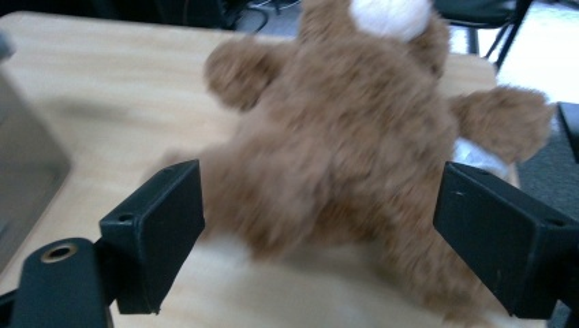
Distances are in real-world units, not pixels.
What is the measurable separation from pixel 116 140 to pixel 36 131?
0.225ft

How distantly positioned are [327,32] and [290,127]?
127 millimetres

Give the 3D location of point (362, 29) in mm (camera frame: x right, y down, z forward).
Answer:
(58, -105, 232)

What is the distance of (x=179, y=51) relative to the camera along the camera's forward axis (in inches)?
16.30

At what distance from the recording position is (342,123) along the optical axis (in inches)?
5.97

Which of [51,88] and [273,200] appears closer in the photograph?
[273,200]

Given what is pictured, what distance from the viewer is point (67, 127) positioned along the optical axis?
32.6cm

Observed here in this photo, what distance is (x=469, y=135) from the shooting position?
0.213 meters

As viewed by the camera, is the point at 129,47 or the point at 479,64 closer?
the point at 479,64

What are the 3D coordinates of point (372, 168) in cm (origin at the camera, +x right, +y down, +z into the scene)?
(4.3, 0.3, 15.3)

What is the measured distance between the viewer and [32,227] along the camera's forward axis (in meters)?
0.247

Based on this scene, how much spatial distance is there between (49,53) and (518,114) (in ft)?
1.899

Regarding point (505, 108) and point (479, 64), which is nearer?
point (505, 108)

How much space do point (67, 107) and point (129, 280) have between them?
377 mm

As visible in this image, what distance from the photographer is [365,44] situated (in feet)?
0.562

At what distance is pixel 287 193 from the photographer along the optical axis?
14.0cm

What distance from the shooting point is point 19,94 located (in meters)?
0.231
